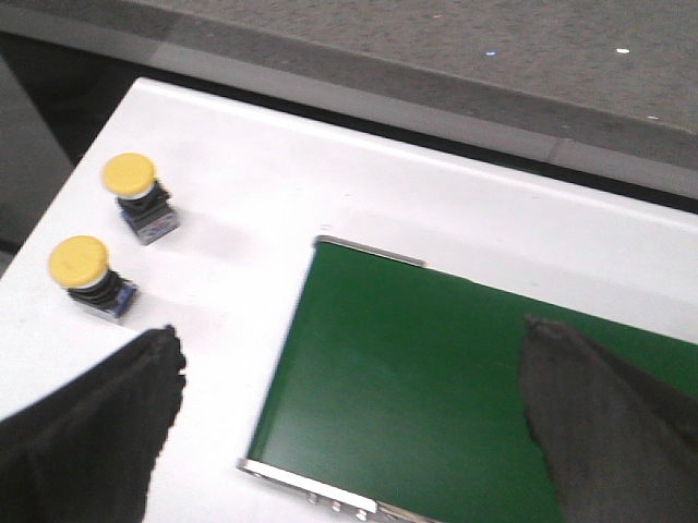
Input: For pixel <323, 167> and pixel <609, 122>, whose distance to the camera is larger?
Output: Pixel <323, 167>.
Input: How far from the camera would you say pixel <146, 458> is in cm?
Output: 9.0 centimetres.
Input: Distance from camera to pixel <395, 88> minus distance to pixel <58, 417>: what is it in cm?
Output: 39.1 centimetres.
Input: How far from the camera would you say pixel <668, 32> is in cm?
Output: 47.7 centimetres.
